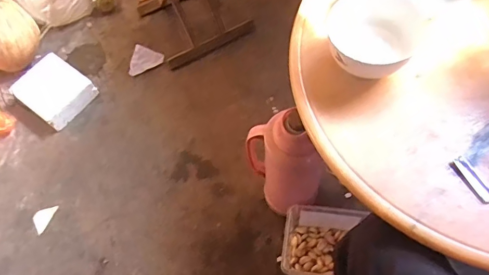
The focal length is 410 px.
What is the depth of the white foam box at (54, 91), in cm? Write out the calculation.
Edge pixels: (31, 67), (79, 113)
Physical size ≈ 19.0 cm
Size in the image = sqrt((79 - 31)^2 + (113 - 67)^2) = 66 px
Depth = focal length * physical size / size in the image = 410 * 19.0 / 66 = 118.0 cm
